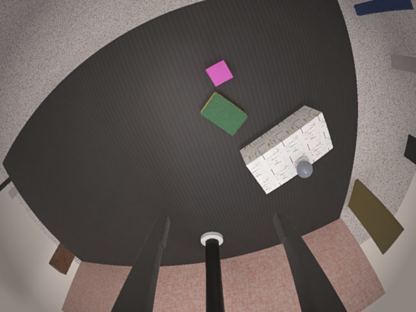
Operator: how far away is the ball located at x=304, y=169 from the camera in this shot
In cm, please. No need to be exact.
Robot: Around 34 cm.
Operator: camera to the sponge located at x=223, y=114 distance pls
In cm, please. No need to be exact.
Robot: Around 36 cm.
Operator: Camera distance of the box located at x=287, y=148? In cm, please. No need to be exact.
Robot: Around 35 cm.
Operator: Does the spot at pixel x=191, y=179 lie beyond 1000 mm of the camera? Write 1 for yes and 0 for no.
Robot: 0
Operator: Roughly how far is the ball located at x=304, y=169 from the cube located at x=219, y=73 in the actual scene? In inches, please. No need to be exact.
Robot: Around 11 in.
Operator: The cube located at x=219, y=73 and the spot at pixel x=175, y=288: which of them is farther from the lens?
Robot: The spot at pixel x=175, y=288.
